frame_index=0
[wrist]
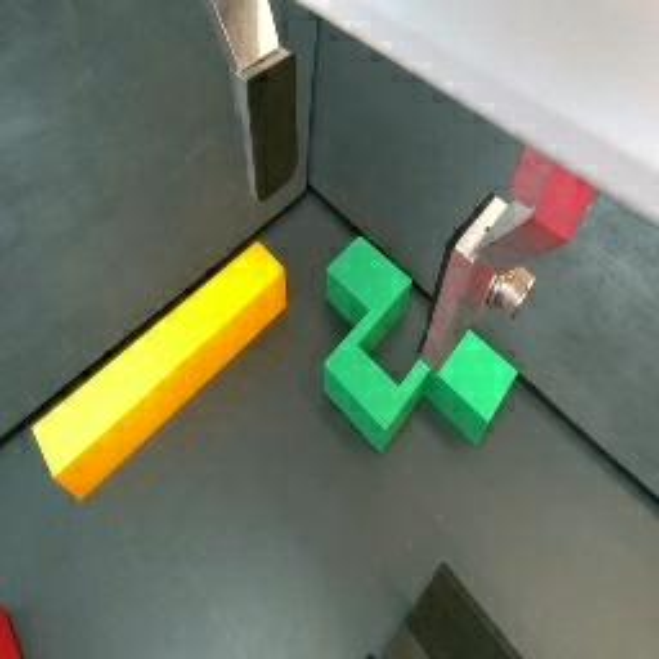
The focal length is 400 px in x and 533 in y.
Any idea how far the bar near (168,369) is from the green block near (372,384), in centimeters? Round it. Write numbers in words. fifteen centimetres
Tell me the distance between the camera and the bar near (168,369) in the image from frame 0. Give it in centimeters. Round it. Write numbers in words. twenty-nine centimetres
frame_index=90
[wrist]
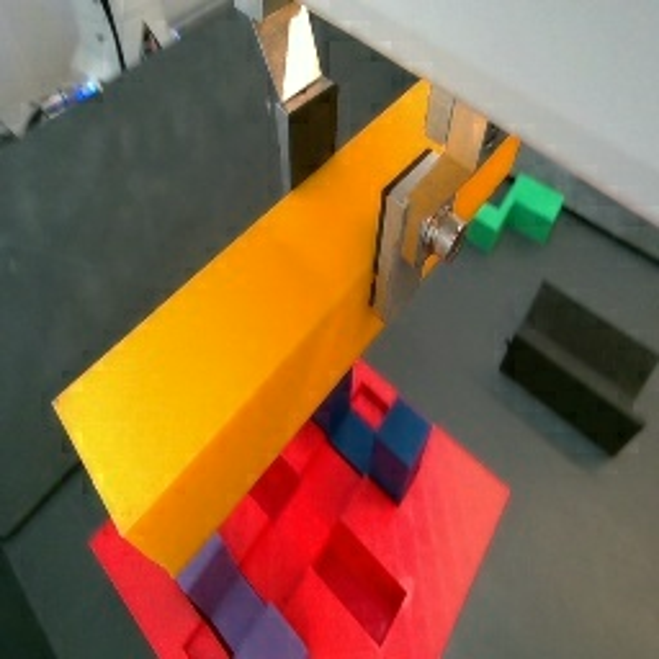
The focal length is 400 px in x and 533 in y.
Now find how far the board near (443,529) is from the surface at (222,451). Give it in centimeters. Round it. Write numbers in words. twenty-four centimetres
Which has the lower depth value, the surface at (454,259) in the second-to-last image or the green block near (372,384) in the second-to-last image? the surface at (454,259) in the second-to-last image
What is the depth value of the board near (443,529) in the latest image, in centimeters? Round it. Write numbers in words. thirty centimetres
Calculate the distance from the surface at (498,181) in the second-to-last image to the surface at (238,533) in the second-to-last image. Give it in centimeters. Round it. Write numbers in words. twenty-six centimetres
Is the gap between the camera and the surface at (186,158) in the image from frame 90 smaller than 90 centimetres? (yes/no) yes
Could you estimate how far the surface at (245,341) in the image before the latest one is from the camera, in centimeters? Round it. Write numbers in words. thirty-five centimetres
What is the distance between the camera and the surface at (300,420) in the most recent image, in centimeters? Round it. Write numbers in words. fifteen centimetres
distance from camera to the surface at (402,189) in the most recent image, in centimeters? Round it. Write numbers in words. twelve centimetres
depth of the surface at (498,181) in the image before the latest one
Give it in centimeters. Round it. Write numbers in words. twenty-nine centimetres
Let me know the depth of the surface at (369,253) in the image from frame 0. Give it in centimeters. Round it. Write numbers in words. thirty-six centimetres
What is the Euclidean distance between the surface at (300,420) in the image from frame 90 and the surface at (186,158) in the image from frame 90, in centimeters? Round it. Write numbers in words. thirty-six centimetres
